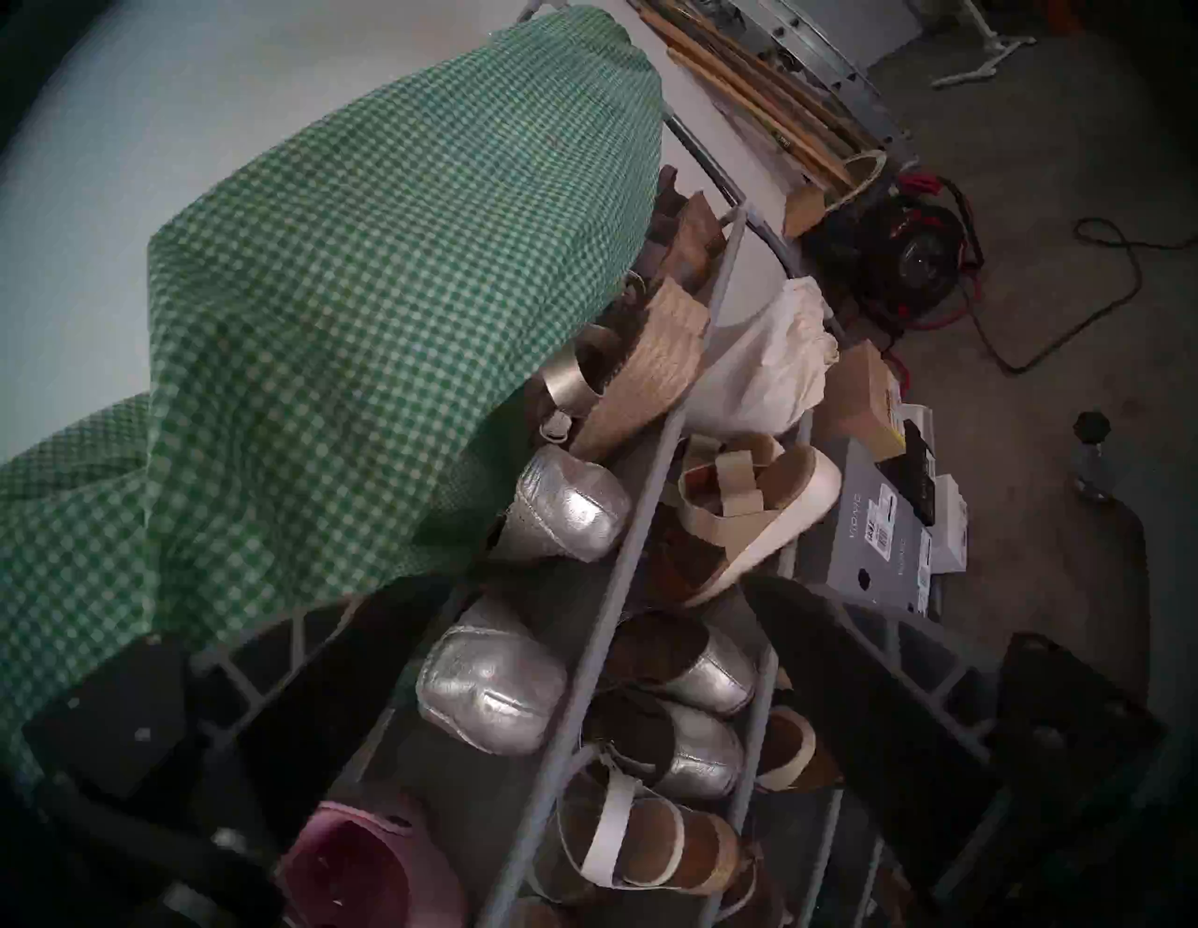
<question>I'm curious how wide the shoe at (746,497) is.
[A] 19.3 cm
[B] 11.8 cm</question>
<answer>[A]</answer>
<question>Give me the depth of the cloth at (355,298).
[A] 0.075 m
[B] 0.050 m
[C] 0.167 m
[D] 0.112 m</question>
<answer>[C]</answer>
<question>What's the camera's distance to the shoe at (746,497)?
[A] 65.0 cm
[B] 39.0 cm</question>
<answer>[B]</answer>
